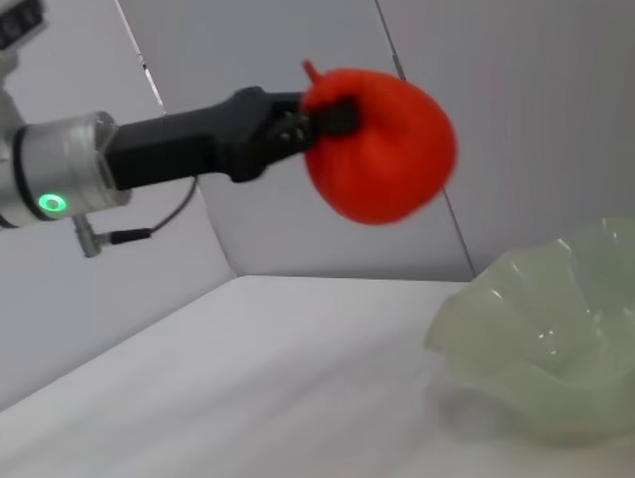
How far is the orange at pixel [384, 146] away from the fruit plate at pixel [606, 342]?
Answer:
roughly 199 millimeters
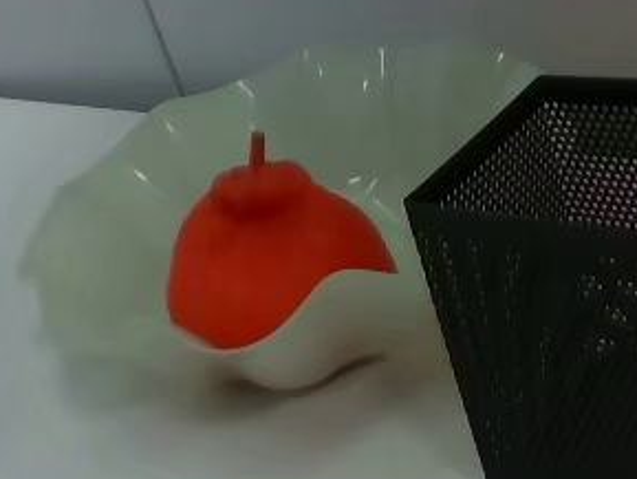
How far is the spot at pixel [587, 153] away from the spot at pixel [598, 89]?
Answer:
roughly 20 millimeters
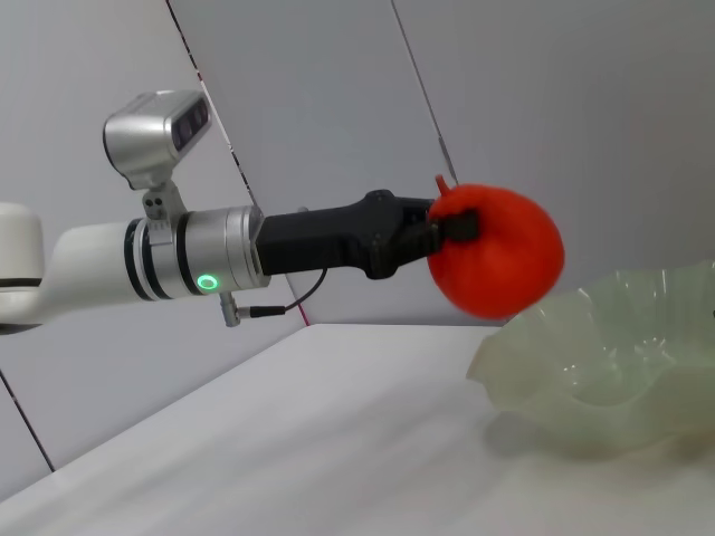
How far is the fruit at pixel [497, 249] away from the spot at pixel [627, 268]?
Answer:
roughly 224 millimeters
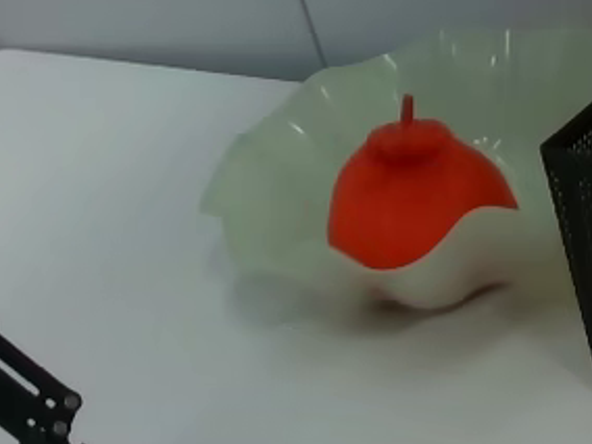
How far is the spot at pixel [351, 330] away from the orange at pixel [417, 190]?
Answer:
roughly 71 millimeters
